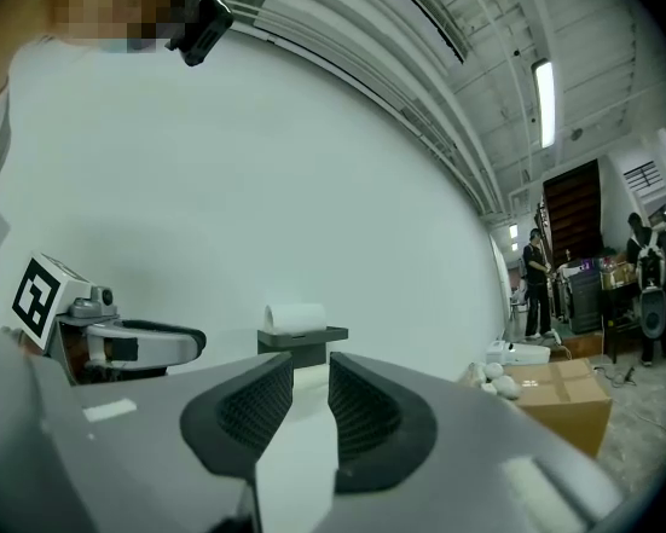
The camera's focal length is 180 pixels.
roll (x, y) = x=296, y=318
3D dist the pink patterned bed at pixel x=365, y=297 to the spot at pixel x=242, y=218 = Pink patterned bed not found.
